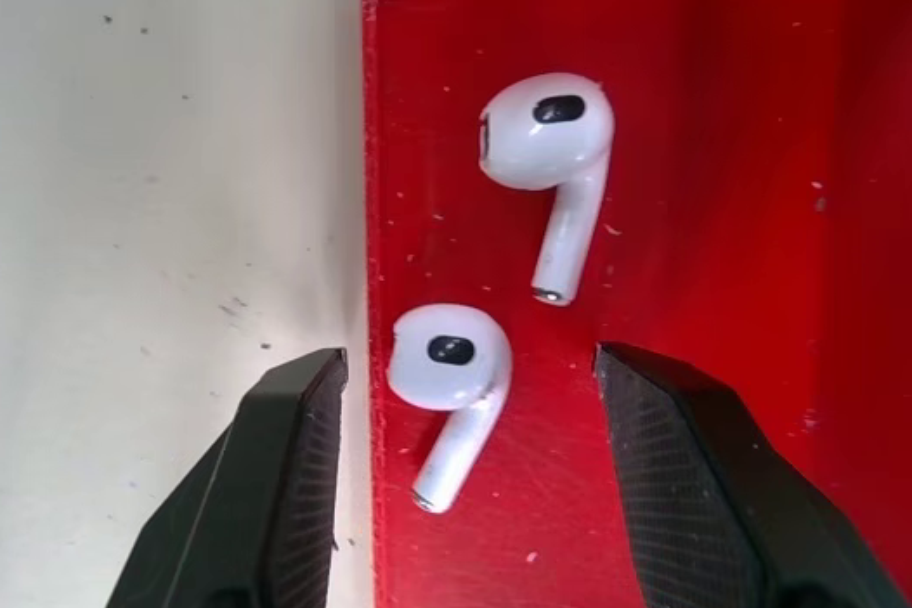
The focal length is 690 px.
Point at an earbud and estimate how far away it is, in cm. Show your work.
Location: (547, 129)
Opposite edges: (547, 75), (547, 302)
Size in pixels = 302 - 75 = 227 px
Real size ≈ 3.5 cm
Depth = focal length * real size / size in pixels = 690 * 3.5 / 227 = 10.6 cm
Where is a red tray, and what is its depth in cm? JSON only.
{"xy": [794, 52], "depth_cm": 10.9}
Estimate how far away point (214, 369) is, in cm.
12.5
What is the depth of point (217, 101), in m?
0.117
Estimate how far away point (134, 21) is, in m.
0.115
